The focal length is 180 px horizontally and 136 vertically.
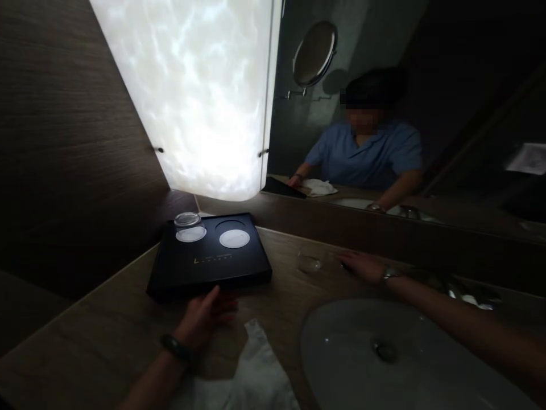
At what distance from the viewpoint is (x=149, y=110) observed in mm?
348

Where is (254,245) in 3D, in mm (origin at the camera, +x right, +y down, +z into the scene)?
(-53, 149, 494)

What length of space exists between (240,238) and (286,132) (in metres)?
1.339

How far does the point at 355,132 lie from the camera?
2.504 feet

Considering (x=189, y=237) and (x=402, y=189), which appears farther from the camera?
(x=402, y=189)

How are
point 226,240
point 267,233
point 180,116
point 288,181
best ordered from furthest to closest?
point 288,181 > point 267,233 > point 226,240 > point 180,116

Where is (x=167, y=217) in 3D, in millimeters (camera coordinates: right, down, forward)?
(-335, 54, 544)

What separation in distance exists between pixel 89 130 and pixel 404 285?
2.286ft

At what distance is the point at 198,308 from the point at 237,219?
322mm

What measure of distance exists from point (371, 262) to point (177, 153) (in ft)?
1.829

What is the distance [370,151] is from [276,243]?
0.711 m

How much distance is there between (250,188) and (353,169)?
70.5 centimetres

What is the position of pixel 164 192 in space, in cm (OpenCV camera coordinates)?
(-31.6, -4.7, 49.9)

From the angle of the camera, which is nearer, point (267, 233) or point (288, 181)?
point (267, 233)

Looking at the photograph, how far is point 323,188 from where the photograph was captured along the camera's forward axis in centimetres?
96.7

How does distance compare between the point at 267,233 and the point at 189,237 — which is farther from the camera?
the point at 267,233

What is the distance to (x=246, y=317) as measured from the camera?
0.380 meters

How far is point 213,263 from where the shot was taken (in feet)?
1.403

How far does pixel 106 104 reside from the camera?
12.19 inches

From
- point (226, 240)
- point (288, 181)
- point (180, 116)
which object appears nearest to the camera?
point (180, 116)

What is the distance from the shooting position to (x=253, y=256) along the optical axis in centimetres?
46.2

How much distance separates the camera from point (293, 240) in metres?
0.616

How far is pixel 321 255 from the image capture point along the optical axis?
54.1 centimetres
